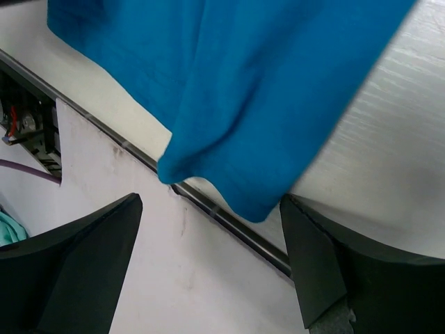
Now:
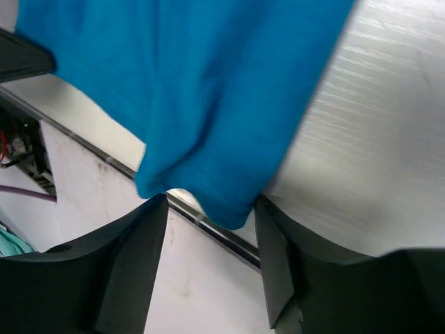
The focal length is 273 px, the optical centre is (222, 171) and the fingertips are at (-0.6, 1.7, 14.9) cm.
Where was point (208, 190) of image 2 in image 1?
[233, 181]
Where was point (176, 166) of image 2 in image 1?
[202, 154]
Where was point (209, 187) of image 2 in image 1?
[235, 178]
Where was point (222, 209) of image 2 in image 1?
[247, 201]
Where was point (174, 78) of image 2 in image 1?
[211, 66]
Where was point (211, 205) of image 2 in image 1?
[234, 196]
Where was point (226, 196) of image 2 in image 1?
[253, 188]
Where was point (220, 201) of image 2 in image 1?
[246, 192]
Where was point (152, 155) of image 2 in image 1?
[179, 140]
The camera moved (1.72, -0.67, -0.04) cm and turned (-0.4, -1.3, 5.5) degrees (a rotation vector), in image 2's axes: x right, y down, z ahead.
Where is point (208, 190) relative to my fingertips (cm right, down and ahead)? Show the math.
Same point in image 1: (233, 181)
Lens distortion: small
Corrected for the turn = (233, 181) rotated by (0.4, 1.3, -5.5) degrees = (240, 178)
Shift in x = 240 − 208 = 32 px
Pixels from centre = 240 − 222 = 18 px
Depth = (focal length × move right − pixels from centre × move ahead) / shift = (273 × 1.72 − 18 × (-0.04)) / 32 = (469.56 − (-0.72)) / 32 = 470.28 / 32 = 14.7 cm
Right of the camera = (x − centre x) × depth / focal length = (208 − 222) × 14.7 / 273 = -0.8 cm
Down from the camera = (y − centre y) × depth / focal length = (190 − 171) × 14.7 / 273 = 1.0 cm
From the fingertips = (right, down, depth) − fingertips = (-0.8, 1.0, 14.7) − (-0.6, 1.7, 14.9) = (-0.2, -0.7, -0.2) cm
Would closing now pinch that exact spot? yes
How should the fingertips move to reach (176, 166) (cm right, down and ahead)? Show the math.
Same point in image 1: (202, 154)
Lens distortion: small
Corrected for the turn = (202, 154) rotated by (0.4, 1.3, -5.5) degrees = (207, 154)
Shift in x = 207 − 176 = 31 px
Pixels from centre = 207 − 222 = -15 px
Depth = (focal length × move right − pixels from centre × move ahead) / shift = (273 × 1.72 − (-15) × (-0.04)) / 31 = (469.56 − 0.6) / 31 = 468.96 / 31 = 15.1 cm
Right of the camera = (x − centre x) × depth / focal length = (176 − 222) × 15.1 / 273 = -2.5 cm
Down from the camera = (y − centre y) × depth / focal length = (166 − 171) × 15.1 / 273 = -0.3 cm
From the fingertips = (right, down, depth) − fingertips = (-2.5, -0.3, 15.1) − (-0.6, 1.7, 14.9) = (-1.9, -2.0, 0.2) cm
Would closing now pinch that exact spot? no
